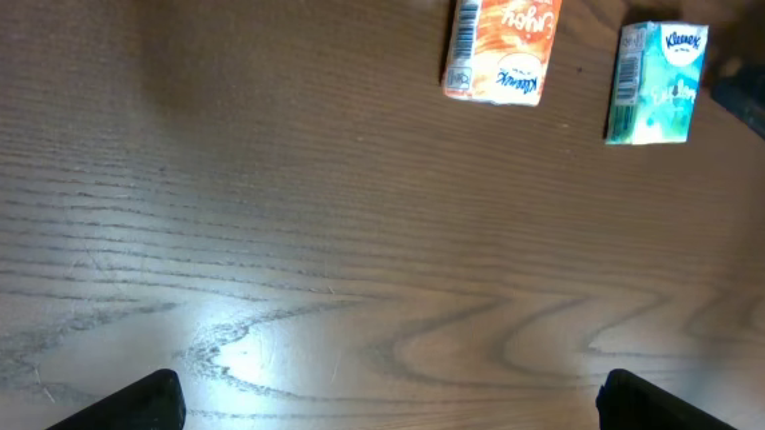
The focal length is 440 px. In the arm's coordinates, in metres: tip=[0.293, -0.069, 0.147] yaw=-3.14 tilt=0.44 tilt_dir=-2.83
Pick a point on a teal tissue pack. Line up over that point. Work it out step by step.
Teal tissue pack: at (661, 46)
Where the gripper would land: (263, 215)
Error right in the image ≈ 0.263 m
Error up in the image ≈ 0.097 m
Image right, in the arm's axes = (cos(yaw), sin(yaw)) = (cos(-3.14), sin(-3.14)) = (-1.000, -0.002)
Image up, in the arm's axes = (-sin(yaw), cos(yaw)) = (0.002, -1.000)
Move = error right × image right + error up × image up = 0.263 × (-1.000, -0.002) + 0.097 × (0.002, -1.000) = (-0.263, -0.098) m
Target = tip + move = (0.293, -0.069) + (-0.263, -0.098) = (0.030, -0.167) m
Distance to move = √((-0.263)² + (-0.098)²) = 0.281 m
Lined up already (within 0.02 m)? 0.281 ≥ 0.02, so no
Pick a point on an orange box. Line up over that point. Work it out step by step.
Orange box: at (504, 28)
Where the gripper would land: (263, 215)
Error right in the image ≈ 0.122 m
Error up in the image ≈ 0.096 m
Image right, in the arm's axes = (cos(yaw), sin(yaw)) = (cos(-3.14), sin(-3.14)) = (-1.000, -0.002)
Image up, in the arm's axes = (-sin(yaw), cos(yaw)) = (0.002, -1.000)
Move = error right × image right + error up × image up = 0.122 × (-1.000, -0.002) + 0.096 × (0.002, -1.000) = (-0.122, -0.096) m
Target = tip + move = (0.293, -0.069) + (-0.122, -0.096) = (0.171, -0.165) m
Distance to move = √((-0.122)² + (-0.096)²) = 0.155 m
Lined up already (within 0.02 m)? 0.155 ≥ 0.02, so no
